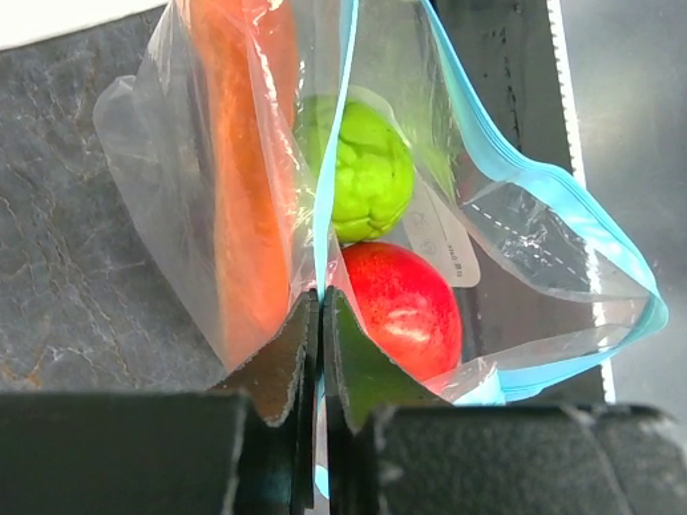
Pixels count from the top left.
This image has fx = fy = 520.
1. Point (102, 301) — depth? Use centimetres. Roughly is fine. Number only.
32
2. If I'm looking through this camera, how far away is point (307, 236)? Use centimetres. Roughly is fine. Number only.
15
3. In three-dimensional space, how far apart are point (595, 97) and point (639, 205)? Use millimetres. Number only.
108
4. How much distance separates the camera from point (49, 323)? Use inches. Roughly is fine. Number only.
12
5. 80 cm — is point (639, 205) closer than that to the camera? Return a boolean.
true
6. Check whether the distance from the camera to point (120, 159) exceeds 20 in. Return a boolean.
false
